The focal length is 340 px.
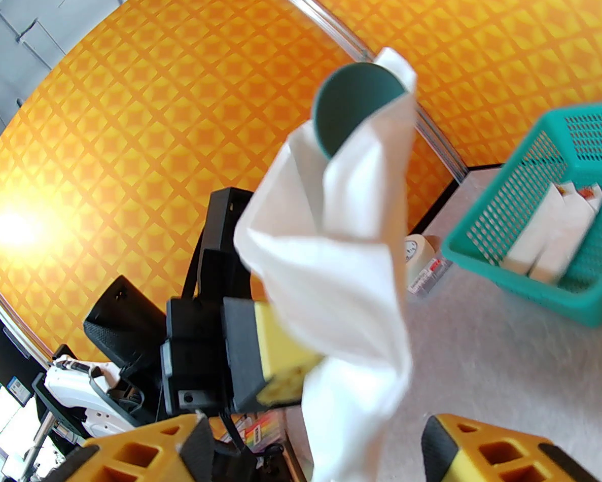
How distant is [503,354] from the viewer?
0.339 m

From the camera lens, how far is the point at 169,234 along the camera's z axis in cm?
66.3

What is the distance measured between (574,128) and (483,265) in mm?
329

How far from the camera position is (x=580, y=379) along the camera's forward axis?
227 millimetres

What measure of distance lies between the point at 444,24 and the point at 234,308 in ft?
2.035

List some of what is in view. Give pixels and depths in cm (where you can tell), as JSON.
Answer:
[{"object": "napkin", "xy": [346, 261]}, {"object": "round spoon bowl", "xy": [357, 102], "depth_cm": 13.2}]

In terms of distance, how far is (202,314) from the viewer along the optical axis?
0.599ft

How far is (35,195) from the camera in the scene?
570mm

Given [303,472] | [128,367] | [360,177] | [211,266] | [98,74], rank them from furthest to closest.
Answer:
[98,74]
[303,472]
[128,367]
[211,266]
[360,177]

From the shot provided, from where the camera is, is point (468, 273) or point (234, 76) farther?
point (234, 76)

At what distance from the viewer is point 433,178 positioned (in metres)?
0.799

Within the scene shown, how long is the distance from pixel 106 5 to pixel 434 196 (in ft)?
9.850

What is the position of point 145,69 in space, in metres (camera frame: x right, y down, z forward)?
(-0.346, -0.384, 0.619)

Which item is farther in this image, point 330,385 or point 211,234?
point 211,234

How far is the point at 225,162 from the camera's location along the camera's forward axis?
68.3cm

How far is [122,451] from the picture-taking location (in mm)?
61

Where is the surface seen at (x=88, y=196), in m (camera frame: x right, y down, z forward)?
(-0.452, -0.100, 0.610)

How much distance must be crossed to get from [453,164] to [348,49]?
0.382 metres
